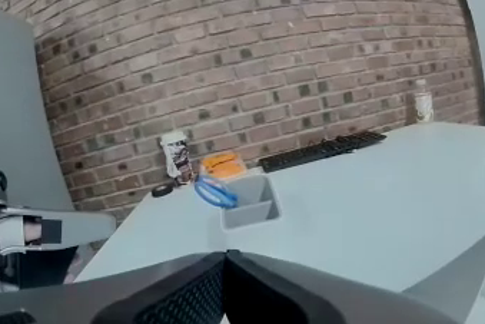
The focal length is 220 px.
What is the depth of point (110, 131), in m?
0.75
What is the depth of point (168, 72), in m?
0.73
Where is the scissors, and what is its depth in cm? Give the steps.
Pixel: (212, 189)
Endpoints: (196, 178), (233, 208)
Size in pixels = sqrt((233 - 196)^2 + (208 - 178)^2) = 48 px
Real size ≈ 7.7 cm
Depth = focal length * real size / size in pixels = 220 * 7.7 / 48 = 35.3 cm
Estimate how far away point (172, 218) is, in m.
0.50
